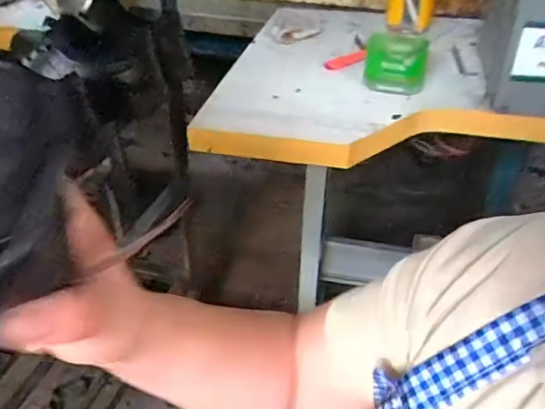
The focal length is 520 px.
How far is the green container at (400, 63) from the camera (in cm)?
77.7
